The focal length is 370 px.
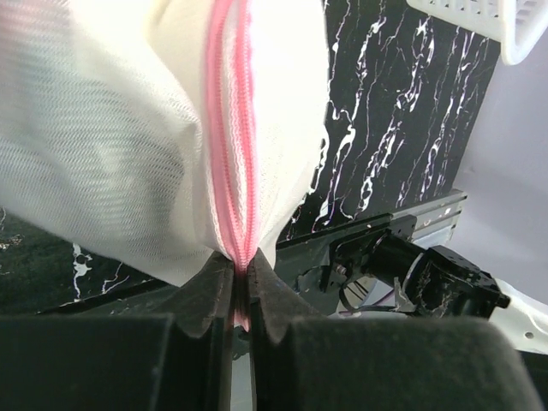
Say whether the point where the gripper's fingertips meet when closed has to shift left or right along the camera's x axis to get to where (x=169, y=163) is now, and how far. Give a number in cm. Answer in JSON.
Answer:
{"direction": "left", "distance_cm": 2.0}

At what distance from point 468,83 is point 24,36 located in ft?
1.821

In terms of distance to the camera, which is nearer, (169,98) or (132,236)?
(169,98)

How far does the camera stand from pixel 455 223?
2.326 ft

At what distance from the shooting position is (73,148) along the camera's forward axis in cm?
11.1

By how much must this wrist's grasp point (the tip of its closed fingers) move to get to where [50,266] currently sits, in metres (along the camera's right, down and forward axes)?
(-0.116, 0.017, 0.057)

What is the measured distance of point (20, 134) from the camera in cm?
10.9

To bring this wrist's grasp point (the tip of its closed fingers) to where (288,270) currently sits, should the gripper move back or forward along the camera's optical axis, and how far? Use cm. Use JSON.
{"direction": "forward", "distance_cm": 23.7}

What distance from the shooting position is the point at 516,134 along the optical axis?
1.995 feet

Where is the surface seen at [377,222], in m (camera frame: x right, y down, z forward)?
(0.132, 0.022, 0.487)

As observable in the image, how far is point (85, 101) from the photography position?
107 millimetres

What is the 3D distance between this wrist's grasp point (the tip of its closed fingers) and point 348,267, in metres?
0.328

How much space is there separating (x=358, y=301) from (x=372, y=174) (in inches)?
7.45

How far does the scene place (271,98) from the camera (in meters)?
0.117

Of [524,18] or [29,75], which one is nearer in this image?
[29,75]

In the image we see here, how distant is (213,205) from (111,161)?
3.8cm

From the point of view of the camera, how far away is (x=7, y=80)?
0.102 metres

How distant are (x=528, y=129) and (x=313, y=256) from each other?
1.413ft

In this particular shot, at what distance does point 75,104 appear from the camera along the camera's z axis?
0.349 ft

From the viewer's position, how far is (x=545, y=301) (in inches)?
24.39

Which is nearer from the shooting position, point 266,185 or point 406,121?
point 266,185

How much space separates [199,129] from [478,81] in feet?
1.824

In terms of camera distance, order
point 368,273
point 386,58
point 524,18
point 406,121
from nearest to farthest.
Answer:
point 524,18
point 386,58
point 406,121
point 368,273

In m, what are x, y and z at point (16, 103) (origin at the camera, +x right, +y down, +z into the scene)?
(-0.077, -0.031, 0.105)

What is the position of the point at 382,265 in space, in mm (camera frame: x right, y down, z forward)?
(134, 74, 473)

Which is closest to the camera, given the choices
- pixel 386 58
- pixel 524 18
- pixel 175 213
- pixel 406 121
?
pixel 175 213

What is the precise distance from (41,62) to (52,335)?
99mm
